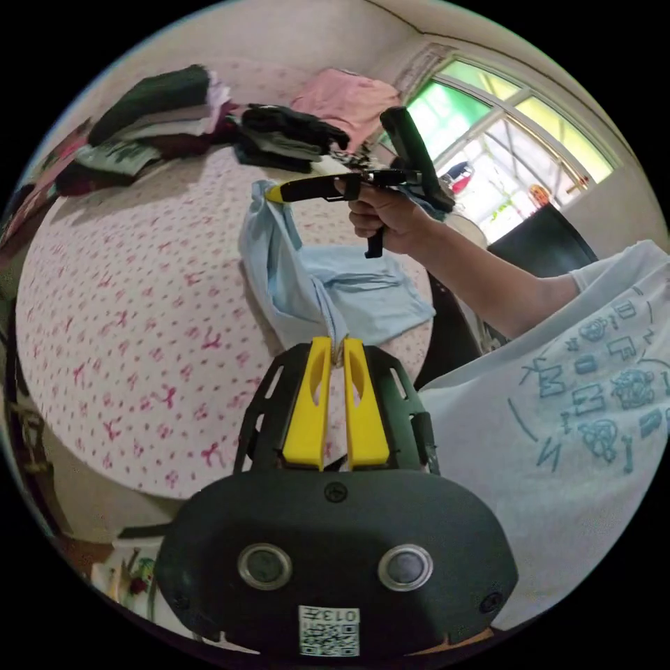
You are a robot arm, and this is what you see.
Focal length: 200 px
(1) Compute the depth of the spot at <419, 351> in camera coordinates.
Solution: 41.7 cm
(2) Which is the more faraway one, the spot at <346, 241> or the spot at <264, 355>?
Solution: The spot at <346, 241>
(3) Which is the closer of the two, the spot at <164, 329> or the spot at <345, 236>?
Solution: The spot at <164, 329>
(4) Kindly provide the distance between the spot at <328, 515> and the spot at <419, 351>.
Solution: 42.1 cm
